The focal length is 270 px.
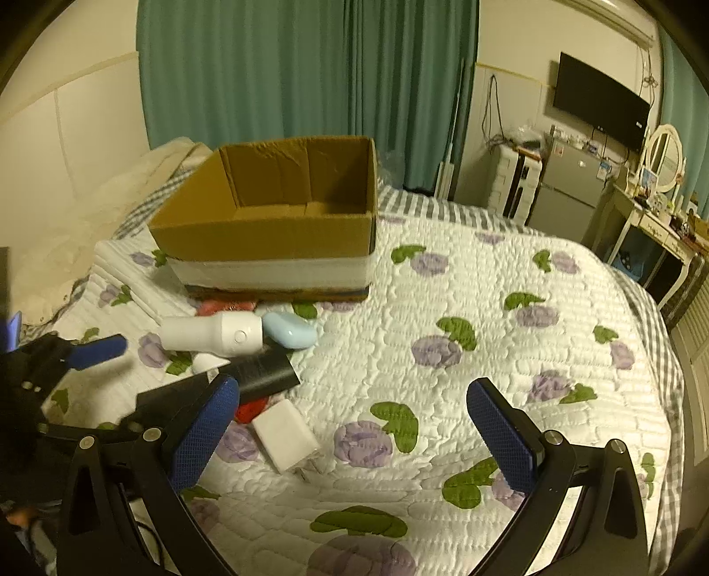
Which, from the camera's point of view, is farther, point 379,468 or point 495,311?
point 495,311

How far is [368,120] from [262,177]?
1955 millimetres

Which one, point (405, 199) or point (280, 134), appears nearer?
point (405, 199)

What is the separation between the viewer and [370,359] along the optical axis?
24.9cm

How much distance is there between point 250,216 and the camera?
0.383 m

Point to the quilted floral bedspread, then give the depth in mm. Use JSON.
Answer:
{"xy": [465, 310], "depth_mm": 272}

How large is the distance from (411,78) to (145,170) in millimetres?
1898

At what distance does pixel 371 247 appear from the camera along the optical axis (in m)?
0.229

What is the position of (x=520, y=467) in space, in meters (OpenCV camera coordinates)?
(0.049, 0.050, 0.059)

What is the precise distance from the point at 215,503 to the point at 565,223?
73.75 inches

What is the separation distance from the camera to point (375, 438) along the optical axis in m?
0.192

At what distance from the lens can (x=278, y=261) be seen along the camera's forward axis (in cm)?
23.3

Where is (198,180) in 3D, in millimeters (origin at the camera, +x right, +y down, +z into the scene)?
(-196, -146, 280)

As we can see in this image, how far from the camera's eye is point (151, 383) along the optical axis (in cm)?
21.0

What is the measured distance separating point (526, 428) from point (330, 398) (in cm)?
17.9

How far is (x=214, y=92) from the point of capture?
855 millimetres

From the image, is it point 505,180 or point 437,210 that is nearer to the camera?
point 437,210

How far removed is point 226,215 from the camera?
362 millimetres
